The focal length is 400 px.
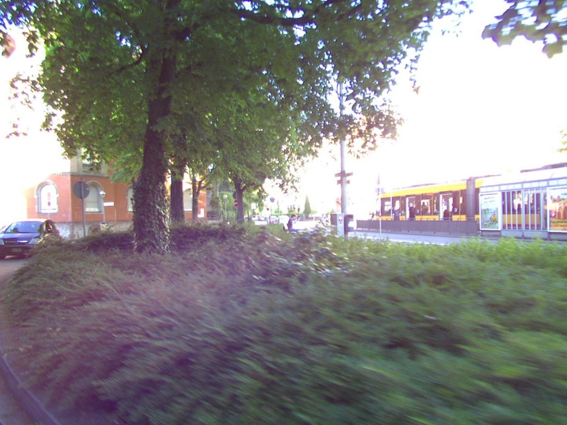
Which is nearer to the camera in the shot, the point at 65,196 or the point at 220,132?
the point at 220,132

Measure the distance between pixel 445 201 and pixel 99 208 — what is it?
28661 mm

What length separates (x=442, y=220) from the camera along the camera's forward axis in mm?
27212

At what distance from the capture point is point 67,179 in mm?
32733

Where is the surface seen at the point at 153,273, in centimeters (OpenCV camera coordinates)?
(-185, 84, 562)

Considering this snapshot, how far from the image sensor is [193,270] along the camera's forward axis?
218 inches

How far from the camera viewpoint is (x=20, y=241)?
1589cm

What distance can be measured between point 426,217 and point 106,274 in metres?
26.5

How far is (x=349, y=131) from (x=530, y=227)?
48.2 ft

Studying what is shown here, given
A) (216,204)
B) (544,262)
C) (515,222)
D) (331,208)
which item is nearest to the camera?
(544,262)

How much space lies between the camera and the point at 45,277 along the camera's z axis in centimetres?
544

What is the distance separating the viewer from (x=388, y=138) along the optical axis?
405 inches

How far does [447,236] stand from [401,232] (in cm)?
585

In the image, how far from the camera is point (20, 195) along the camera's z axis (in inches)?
1316

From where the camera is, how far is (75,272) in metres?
5.33

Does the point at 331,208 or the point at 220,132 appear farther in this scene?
the point at 331,208

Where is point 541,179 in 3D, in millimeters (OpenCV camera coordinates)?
(11302, -1421, 17497)

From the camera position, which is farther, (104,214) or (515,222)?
(104,214)

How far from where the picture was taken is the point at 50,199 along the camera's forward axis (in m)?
30.3

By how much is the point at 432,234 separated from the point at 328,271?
72.2ft

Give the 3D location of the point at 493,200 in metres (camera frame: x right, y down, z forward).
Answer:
(10.48, -0.59, 19.85)

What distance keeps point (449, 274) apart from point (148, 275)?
4.41m

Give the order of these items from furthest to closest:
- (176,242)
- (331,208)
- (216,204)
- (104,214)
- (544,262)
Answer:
1. (331,208)
2. (216,204)
3. (104,214)
4. (176,242)
5. (544,262)
